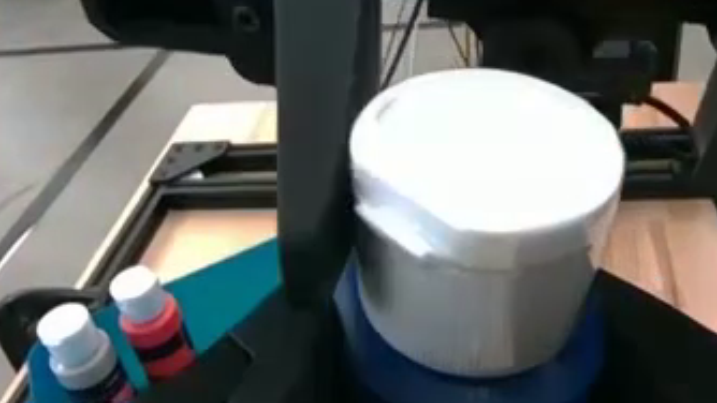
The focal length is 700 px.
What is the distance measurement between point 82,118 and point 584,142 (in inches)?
108.30

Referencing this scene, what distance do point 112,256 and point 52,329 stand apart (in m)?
0.182

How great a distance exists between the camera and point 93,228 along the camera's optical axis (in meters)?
2.055

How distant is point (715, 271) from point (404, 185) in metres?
0.481

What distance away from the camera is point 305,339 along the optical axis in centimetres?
7.6

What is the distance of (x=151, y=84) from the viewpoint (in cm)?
272.0

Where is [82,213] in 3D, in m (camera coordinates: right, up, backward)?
(-0.826, -0.032, -2.121)

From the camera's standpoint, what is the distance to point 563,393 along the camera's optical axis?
7.6 cm

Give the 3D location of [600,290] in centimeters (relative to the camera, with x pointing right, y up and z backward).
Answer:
(3.1, -1.1, -9.0)

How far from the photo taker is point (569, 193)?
60mm

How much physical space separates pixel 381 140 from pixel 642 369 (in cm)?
3.6

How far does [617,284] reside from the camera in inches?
3.61

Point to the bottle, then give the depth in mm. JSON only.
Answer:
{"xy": [484, 226], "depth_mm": 59}

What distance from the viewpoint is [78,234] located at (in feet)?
6.684

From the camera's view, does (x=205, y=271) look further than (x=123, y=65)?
No

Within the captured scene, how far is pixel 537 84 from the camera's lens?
2.88 inches

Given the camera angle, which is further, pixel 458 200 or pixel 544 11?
pixel 544 11

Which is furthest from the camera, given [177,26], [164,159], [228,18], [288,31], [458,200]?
[164,159]
